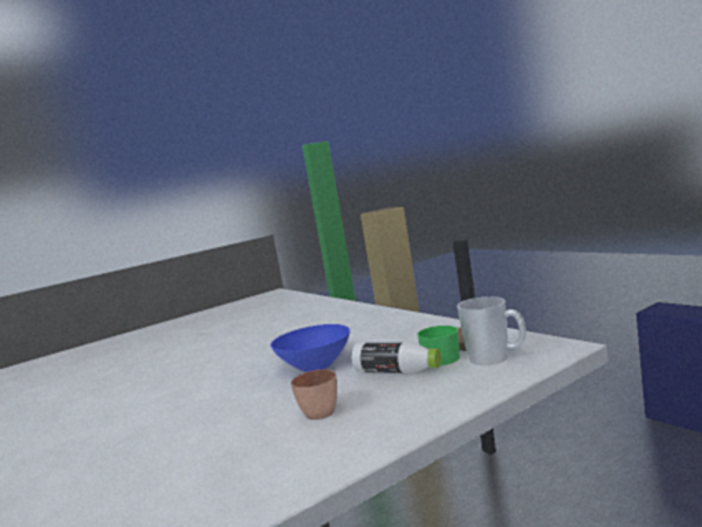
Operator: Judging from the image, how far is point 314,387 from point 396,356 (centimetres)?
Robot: 17.0
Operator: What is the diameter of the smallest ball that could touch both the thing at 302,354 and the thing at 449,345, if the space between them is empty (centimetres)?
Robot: 12.3
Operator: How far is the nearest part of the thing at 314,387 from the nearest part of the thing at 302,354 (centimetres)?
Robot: 10.5
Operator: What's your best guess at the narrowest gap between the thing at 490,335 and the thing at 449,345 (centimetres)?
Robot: 0.9
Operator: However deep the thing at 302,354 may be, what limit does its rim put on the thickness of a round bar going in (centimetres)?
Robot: 14.0
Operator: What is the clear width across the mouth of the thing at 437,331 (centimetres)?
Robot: 6.4
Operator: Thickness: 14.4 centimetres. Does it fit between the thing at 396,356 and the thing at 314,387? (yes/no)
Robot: No.
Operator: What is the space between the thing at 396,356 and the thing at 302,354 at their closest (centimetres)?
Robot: 3.3
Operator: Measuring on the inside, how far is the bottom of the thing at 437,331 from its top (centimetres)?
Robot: 4.3
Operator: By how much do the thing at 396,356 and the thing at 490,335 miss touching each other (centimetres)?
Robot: 4.4
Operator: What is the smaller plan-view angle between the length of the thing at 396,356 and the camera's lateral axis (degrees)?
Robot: 28
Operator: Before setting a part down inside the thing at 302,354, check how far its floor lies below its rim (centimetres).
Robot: 5.2
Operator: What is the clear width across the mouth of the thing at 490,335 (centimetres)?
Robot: 6.8
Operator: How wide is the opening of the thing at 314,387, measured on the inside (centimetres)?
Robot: 6.1
